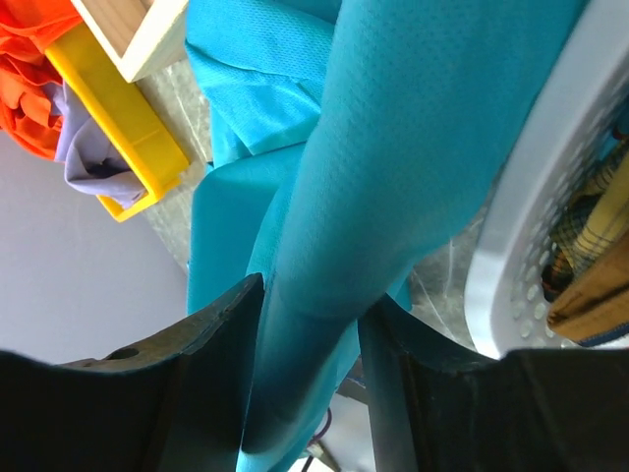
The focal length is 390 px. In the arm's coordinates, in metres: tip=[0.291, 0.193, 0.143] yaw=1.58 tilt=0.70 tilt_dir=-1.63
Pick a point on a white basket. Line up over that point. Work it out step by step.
White basket: at (584, 93)
Where the gripper would land: (374, 219)
Offset right in the picture ≈ 0.053 m
Offset up in the picture ≈ 0.078 m
Picture right, in the arm's axes = (cos(yaw), sin(yaw)) = (cos(1.58), sin(1.58)) = (-0.009, 1.000)
Picture up, in the arm's axes = (-sin(yaw), cos(yaw)) = (-1.000, -0.009)
Move = offset right × picture right + offset up × picture up = 0.053 × (-0.009, 1.000) + 0.078 × (-1.000, -0.009) = (-0.078, 0.052) m
Goal = tip + move = (0.291, 0.193) + (-0.078, 0.052) = (0.213, 0.245) m
Distance to move = √((-0.078)² + 0.052²) = 0.094 m
Lined up already (within 0.02 m)? 0.094 ≥ 0.02, so no
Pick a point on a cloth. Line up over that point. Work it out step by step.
Cloth: at (96, 171)
Where the gripper would land: (374, 219)
Offset right in the picture ≈ -0.351 m
Offset up in the picture ≈ -0.145 m (measured parallel to the ground, though from here the point appears above the landing spot)
Picture right, in the arm's axes = (cos(yaw), sin(yaw)) = (cos(1.58), sin(1.58)) = (-0.009, 1.000)
Picture up, in the arm's axes = (-sin(yaw), cos(yaw)) = (-1.000, -0.009)
Move = offset right × picture right + offset up × picture up = -0.351 × (-0.009, 1.000) + (-0.145) × (-1.000, -0.009) = (0.148, -0.350) m
Goal = tip + move = (0.291, 0.193) + (0.148, -0.350) = (0.439, -0.157) m
Distance to move = √(0.148² + (-0.350)²) = 0.380 m
Lined up already (within 0.02 m)? 0.380 ≥ 0.02, so no
